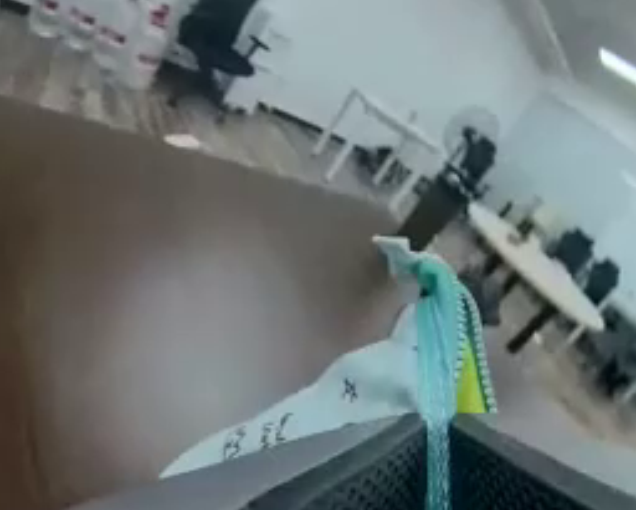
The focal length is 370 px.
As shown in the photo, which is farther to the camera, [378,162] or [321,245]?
[378,162]

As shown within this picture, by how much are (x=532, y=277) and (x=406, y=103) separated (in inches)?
131.13

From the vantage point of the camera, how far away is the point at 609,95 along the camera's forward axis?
4.15 meters

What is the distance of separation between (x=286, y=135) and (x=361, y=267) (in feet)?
9.91

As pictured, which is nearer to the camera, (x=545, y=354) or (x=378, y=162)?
(x=545, y=354)

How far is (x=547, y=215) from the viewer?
3870mm

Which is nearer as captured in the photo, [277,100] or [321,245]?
[321,245]

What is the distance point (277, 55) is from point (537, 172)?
13.495 ft

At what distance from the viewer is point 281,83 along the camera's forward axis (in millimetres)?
3456

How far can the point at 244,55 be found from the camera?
279.1cm

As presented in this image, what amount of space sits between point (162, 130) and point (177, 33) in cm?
89.5

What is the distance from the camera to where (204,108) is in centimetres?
282.4

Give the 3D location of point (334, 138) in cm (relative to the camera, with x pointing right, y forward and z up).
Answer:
(14.5, 406.1, 128.2)

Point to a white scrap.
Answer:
(272, 431)

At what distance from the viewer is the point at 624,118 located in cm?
400.3

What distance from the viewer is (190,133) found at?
2.39 m

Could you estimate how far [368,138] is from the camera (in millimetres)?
4183

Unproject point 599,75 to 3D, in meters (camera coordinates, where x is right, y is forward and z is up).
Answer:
(4.130, 4.245, 2.778)
